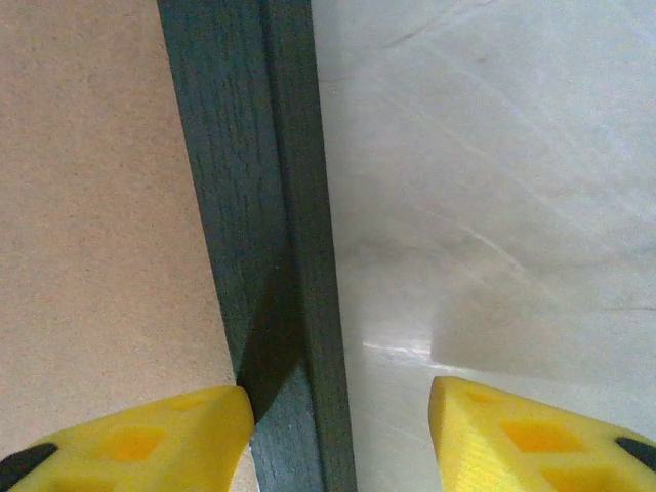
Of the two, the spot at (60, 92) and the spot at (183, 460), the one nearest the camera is the spot at (183, 460).
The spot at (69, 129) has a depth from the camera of 0.106 m.
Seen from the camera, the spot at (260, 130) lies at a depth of 0.074 m.
